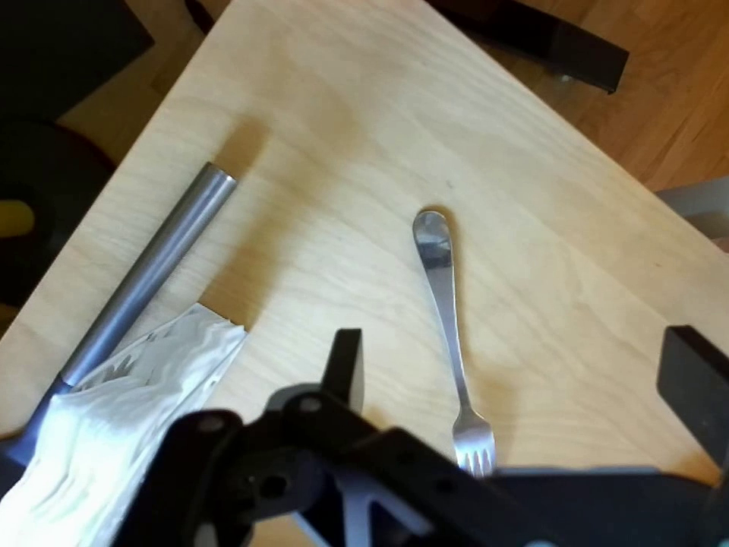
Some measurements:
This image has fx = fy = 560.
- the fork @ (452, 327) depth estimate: 39.3cm.
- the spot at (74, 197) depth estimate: 115.2cm.
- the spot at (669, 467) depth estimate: 40.0cm.
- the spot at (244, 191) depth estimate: 38.8cm.
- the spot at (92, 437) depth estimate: 37.0cm.
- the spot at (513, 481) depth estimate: 9.2cm.
